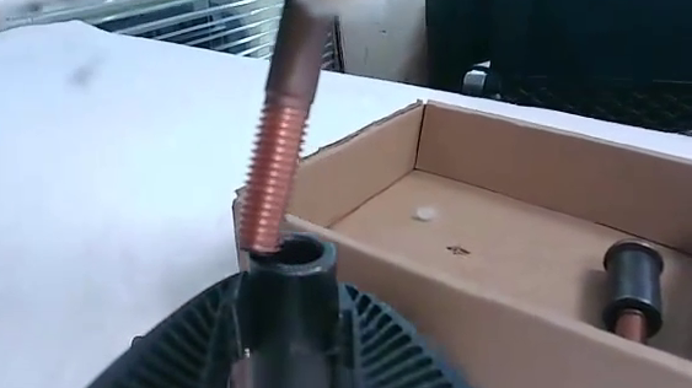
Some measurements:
How long is the copper bolt at <302, 36>, as best you can tell?
around 4.8cm
please estimate depth for the cardboard box at <499, 276>
around 23.7cm
For this image, determine the depth of the copper bolt at <302, 36>.
around 10.5cm
